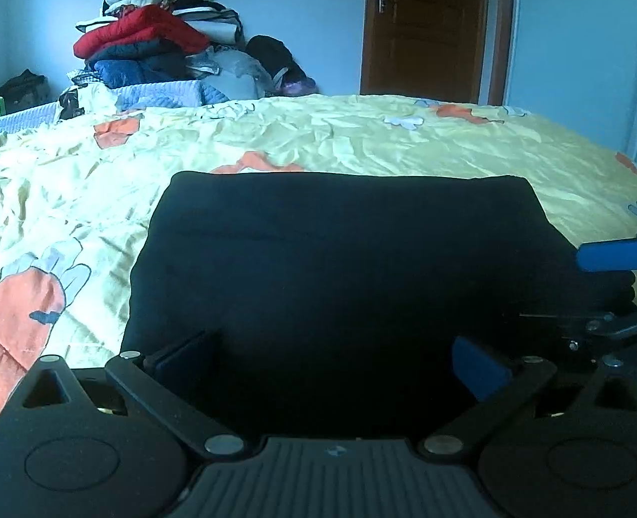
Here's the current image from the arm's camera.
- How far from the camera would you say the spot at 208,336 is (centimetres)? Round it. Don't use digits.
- thirteen centimetres
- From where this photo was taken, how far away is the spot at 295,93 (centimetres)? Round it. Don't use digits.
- one hundred ninety-five centimetres
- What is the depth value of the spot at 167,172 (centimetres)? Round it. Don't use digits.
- thirty-four centimetres
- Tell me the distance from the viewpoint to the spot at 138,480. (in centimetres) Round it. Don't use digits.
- five centimetres
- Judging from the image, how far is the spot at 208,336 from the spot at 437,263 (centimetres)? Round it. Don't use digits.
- twelve centimetres
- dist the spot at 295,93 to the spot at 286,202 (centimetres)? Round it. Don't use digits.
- one hundred ninety-four centimetres
